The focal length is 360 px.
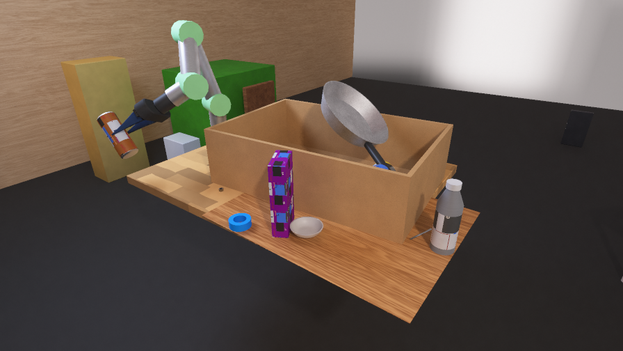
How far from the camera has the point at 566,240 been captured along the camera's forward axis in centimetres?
188.4

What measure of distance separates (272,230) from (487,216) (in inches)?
66.56

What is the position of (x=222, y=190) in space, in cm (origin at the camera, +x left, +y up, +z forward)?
(25.8, -4.4, 104.2)

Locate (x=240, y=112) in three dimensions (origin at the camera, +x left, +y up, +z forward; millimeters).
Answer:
(500, 442, 2511)

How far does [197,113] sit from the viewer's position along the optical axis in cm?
247.5

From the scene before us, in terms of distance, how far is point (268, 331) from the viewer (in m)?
1.38

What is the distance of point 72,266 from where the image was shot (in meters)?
1.73

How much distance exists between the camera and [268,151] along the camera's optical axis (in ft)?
3.02

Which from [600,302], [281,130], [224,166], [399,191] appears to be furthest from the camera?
[600,302]

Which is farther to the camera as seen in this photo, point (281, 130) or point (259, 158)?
point (281, 130)

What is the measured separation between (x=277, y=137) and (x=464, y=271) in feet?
3.56

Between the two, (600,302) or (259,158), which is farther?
(600,302)

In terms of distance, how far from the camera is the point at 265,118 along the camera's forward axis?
123.5 cm

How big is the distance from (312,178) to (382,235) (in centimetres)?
21.4

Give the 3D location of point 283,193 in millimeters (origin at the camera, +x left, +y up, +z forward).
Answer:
(62, -40, 784)

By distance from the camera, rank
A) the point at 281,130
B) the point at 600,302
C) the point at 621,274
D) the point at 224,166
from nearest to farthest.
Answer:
1. the point at 224,166
2. the point at 281,130
3. the point at 600,302
4. the point at 621,274

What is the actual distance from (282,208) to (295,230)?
81 millimetres

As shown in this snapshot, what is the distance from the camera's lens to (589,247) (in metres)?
1.83

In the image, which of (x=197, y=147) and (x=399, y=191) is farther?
(x=197, y=147)

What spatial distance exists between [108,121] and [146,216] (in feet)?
4.06

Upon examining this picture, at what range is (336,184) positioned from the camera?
845mm

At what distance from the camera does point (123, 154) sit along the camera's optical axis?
1.02 metres

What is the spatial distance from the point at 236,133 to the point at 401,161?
537 millimetres
